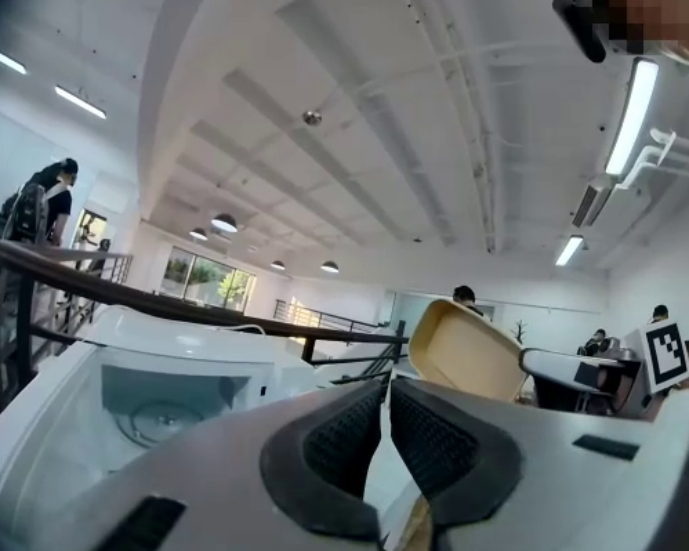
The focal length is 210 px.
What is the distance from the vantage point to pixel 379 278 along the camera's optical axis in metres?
6.522

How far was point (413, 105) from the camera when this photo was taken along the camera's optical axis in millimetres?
2058

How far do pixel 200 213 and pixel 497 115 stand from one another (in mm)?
8189

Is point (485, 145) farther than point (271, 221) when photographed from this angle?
No

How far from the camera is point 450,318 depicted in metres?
0.282

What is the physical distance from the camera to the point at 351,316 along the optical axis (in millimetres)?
6774

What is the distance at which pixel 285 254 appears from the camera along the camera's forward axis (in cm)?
809.4

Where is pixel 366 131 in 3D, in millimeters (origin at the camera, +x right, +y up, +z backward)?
(264, 2190, -2804)

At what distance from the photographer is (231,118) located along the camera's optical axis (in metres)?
3.078

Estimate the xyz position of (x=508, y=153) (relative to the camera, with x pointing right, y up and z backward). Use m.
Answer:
(2.092, 1.647, -1.981)

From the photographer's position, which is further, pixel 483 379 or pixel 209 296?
pixel 209 296

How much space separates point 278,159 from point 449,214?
3869 mm

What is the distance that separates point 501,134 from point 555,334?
184.87 inches

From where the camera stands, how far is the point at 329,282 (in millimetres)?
7301

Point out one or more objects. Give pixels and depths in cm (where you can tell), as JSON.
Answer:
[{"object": "microwave", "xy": [148, 395]}, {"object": "container", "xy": [466, 347], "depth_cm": 24.8}]

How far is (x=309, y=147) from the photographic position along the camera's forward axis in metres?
3.403

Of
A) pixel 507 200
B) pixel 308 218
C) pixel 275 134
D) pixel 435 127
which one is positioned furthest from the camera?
pixel 308 218

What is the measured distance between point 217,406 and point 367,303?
20.936 ft
